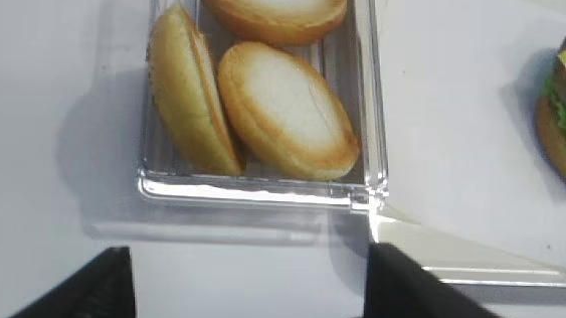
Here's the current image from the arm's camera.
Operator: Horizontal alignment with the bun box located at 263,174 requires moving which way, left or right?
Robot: Going by the photo, right.
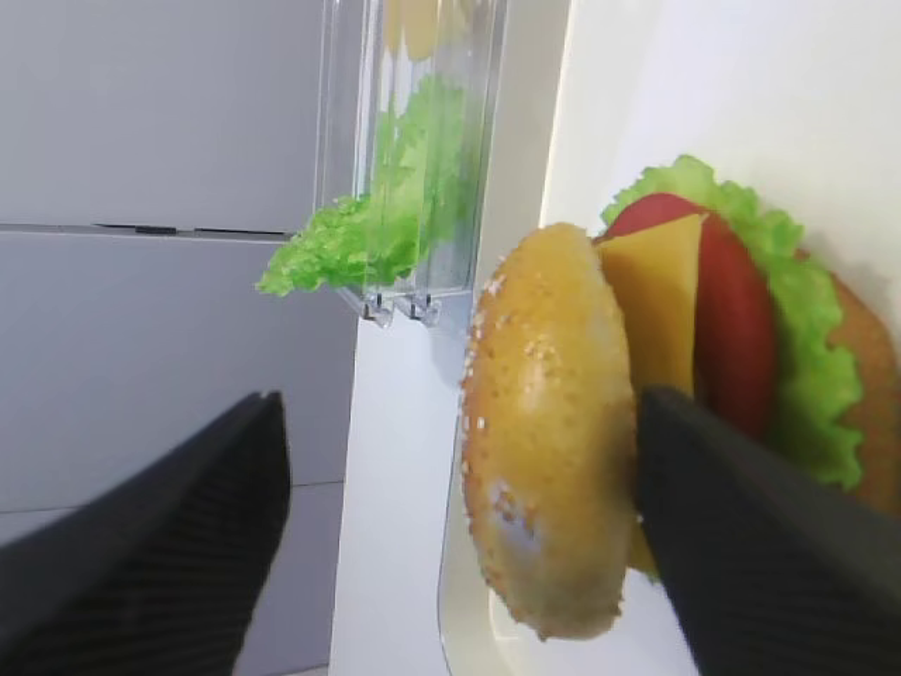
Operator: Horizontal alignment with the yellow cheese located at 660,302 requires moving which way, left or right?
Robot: Going by the photo, right.
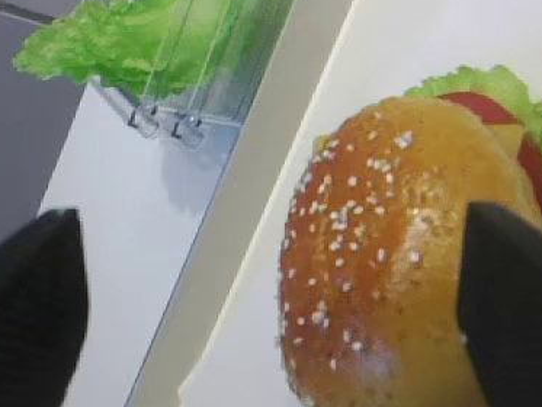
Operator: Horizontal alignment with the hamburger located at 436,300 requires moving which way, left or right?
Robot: Going by the photo, right.
